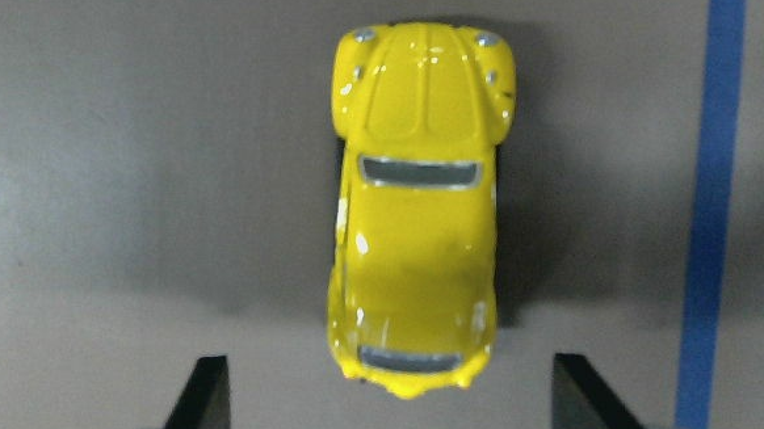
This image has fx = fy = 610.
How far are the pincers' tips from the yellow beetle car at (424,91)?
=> Distance is 7.4 cm.
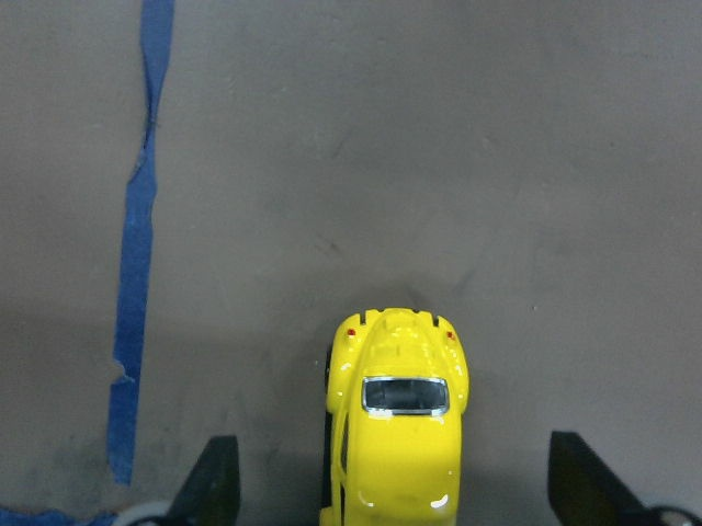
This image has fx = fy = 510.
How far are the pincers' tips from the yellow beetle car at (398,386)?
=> Distance is 2.3 cm.
